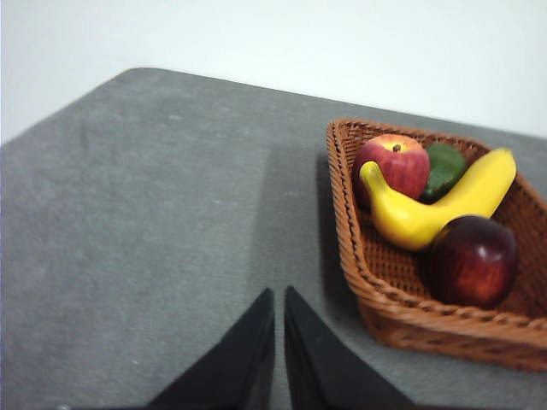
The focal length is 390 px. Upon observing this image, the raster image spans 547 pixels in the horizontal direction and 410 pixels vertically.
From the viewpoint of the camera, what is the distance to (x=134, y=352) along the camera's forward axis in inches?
8.80

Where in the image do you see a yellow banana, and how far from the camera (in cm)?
(445, 206), 32.9 cm

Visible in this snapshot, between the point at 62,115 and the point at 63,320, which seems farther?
the point at 62,115

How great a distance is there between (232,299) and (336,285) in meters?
0.08

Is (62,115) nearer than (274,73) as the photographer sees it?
Yes

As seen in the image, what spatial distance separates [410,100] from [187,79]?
39.3 cm

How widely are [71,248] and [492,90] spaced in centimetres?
69.7

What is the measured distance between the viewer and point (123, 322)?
239 mm

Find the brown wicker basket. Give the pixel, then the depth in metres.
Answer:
(375, 282), 0.215 metres

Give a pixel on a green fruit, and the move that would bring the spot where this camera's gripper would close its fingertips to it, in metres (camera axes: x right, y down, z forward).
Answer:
(447,167), offset (0.164, -0.067, 0.261)

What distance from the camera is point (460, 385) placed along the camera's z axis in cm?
24.3

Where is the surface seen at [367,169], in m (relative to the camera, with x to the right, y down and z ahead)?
(0.068, -0.028, 0.298)

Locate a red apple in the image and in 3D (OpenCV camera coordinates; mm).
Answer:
(395, 164), at (100, -36, 338)

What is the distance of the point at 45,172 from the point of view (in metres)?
0.36

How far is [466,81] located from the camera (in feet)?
2.21

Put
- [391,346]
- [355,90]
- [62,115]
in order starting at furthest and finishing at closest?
1. [355,90]
2. [62,115]
3. [391,346]

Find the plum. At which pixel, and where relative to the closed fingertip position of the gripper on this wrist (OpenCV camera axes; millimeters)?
[474,261], offset (129, 8, 137)

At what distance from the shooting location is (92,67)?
67.9cm

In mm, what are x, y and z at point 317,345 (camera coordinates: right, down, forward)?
(8, 31, 86)

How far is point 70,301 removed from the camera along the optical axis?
9.63 inches

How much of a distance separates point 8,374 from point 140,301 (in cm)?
7.8

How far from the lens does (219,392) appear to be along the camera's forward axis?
0.07m
